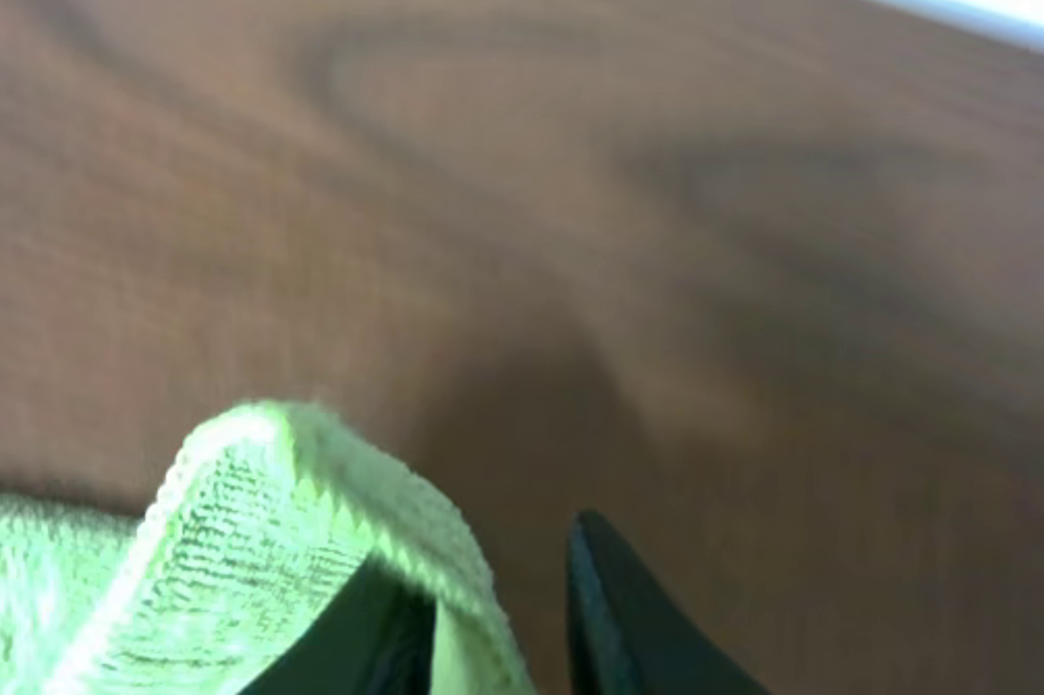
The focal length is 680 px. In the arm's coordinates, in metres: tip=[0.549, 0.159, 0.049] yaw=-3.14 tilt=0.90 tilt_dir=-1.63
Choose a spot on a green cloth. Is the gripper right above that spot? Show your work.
Green cloth: pixel (11, 594)
Going straight down, the gripper lands at: (471, 596)
Error right in the picture ≈ -0.088 m
Error up in the picture ≈ -0.002 m
Picture right, in the arm's axes = (cos(yaw), sin(yaw)) = (cos(-3.14), sin(-3.14)) = (-1.000, -0.002)
Picture up, in the arm's axes = (-sin(yaw), cos(yaw)) = (0.002, -1.000)
Move = error right × picture right + error up × picture up = -0.088 × (-1.000, -0.002) + (-0.002) × (0.002, -1.000) = (0.088, 0.002) m
Goal = tip + move = (0.549, 0.159) + (0.088, 0.002) = (0.637, 0.161) m
Distance to move = √(0.088² + 0.002²) = 0.088 m
Lined up (within 0.02 m)? 0.088 ≥ 0.02, so no
